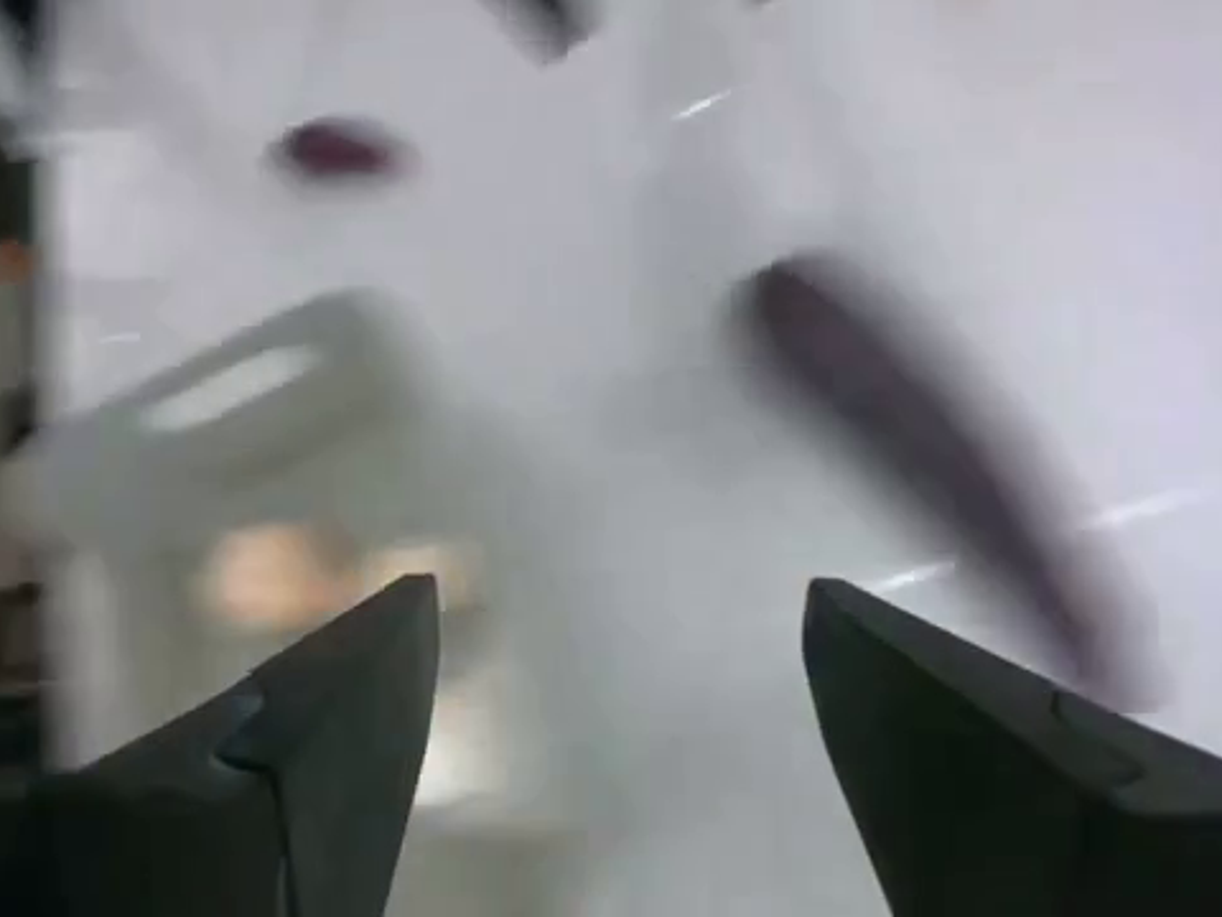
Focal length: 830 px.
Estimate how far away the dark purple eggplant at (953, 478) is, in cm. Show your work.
True size ~ 15.1 cm
Edge pixels: (764, 270), (1105, 645)
Apparent size = sqrt((1105 - 764)**2 + (645 - 270)**2) = 507 px
Depth = focal length * true size / apparent size = 830 * 15.1 / 507 = 24.7 cm
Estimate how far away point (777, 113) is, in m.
0.321
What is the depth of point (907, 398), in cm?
24.2
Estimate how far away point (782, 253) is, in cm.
30.4
